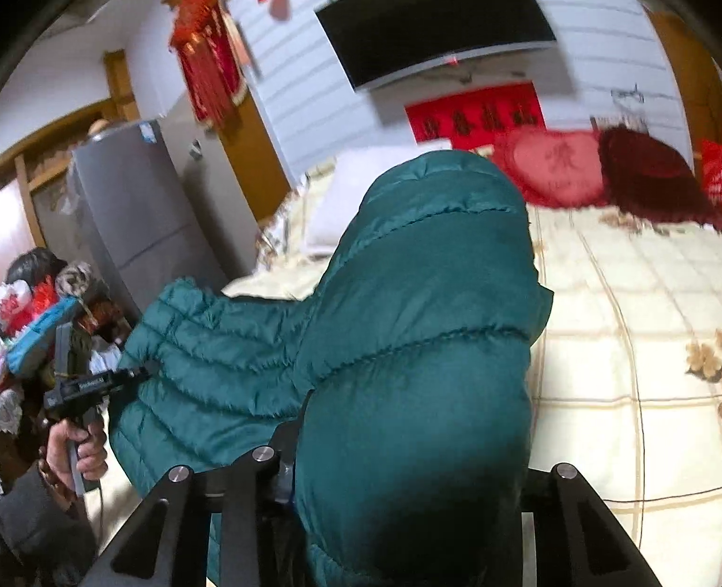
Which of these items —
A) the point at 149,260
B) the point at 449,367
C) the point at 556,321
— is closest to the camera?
the point at 449,367

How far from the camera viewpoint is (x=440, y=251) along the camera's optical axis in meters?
0.086

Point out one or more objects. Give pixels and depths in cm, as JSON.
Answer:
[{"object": "grey fridge", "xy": [138, 211], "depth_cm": 98.4}, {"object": "jacket", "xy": [411, 319], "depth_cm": 7.4}]

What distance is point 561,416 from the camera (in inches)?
7.34

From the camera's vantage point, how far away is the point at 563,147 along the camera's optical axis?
64.9cm

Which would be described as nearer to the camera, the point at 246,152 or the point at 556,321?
the point at 556,321

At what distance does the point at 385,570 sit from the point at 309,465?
35 mm

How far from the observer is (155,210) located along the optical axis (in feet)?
3.508

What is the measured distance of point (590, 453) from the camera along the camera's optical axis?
14.4 cm

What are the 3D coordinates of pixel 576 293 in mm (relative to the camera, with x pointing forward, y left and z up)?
(314, -290, 8)

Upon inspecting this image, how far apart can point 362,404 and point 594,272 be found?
44.4 cm

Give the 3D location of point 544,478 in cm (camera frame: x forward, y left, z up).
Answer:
(6.1, -5.6, -5.4)

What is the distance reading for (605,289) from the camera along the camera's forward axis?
291 millimetres

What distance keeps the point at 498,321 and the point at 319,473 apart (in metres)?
0.060

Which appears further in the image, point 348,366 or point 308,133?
point 308,133

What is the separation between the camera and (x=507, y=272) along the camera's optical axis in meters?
0.078

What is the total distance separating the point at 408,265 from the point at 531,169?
0.896 meters

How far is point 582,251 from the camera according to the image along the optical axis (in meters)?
0.393
